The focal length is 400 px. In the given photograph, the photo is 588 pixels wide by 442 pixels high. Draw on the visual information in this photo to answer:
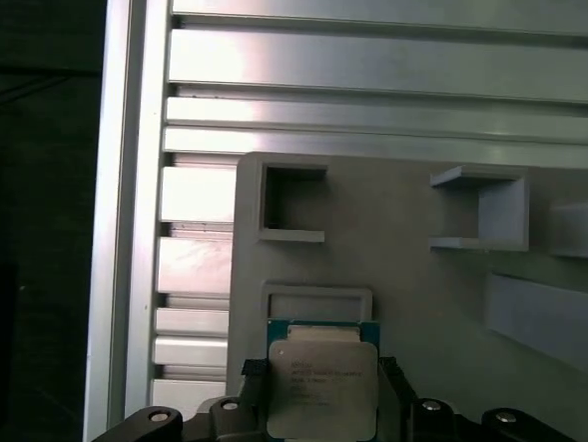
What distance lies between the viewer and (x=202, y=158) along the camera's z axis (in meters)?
0.228

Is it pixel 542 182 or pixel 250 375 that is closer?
pixel 250 375

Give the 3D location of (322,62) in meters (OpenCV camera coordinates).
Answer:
(0.017, -0.091, 0.227)

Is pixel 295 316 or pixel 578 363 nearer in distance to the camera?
pixel 578 363

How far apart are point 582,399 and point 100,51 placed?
123.9cm

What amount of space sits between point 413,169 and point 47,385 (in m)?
1.189

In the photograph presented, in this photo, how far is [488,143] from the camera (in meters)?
0.226

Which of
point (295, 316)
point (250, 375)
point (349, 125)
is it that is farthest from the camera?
point (349, 125)

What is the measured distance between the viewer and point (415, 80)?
227mm

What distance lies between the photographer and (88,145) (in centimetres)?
106.7

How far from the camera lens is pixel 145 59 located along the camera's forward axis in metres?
0.227

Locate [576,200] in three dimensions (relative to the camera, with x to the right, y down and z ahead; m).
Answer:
(0.159, -0.012, 0.219)

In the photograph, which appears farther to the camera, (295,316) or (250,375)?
(295,316)

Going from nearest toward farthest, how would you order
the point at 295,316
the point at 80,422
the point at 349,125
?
the point at 295,316 < the point at 349,125 < the point at 80,422

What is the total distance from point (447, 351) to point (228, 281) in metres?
0.128

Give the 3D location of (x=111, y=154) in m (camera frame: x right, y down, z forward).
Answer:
(-0.103, -0.038, 0.224)

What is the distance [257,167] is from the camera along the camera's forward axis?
0.586ft

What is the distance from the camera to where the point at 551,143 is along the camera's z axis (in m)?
0.226

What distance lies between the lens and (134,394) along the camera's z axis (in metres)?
0.223

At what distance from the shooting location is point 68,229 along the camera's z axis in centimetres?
106.0

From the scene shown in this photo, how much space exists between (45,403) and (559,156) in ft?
4.145

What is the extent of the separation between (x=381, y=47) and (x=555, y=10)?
0.105 metres

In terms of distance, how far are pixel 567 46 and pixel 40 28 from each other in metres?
1.286
